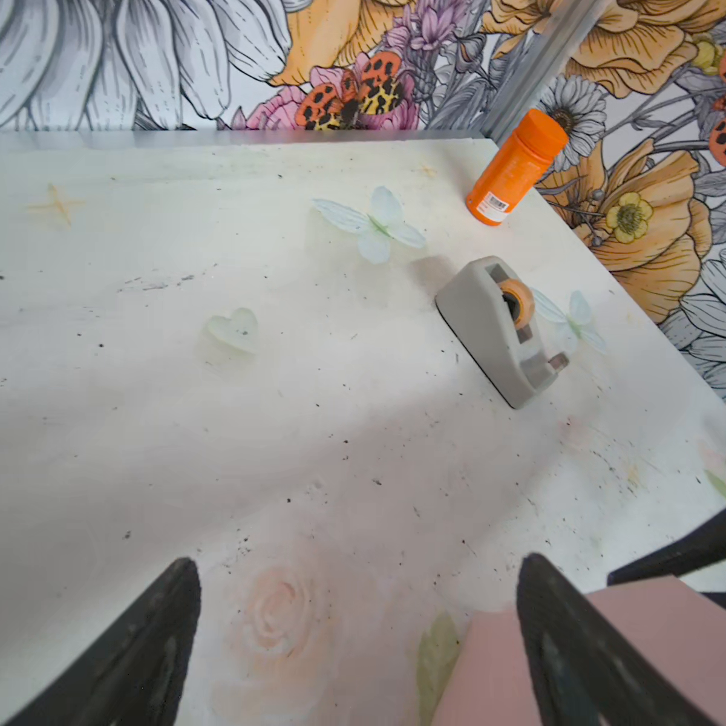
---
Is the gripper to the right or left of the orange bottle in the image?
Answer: left
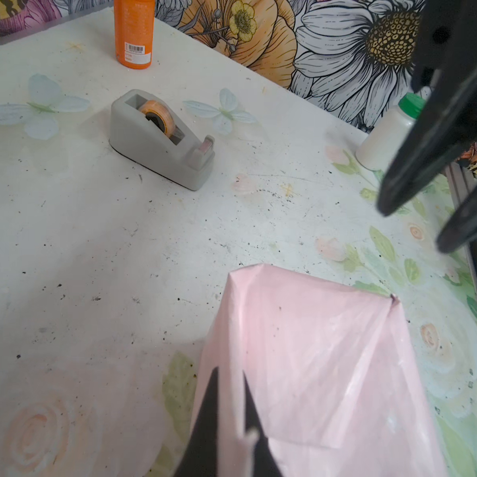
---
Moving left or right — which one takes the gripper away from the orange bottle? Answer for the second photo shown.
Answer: right
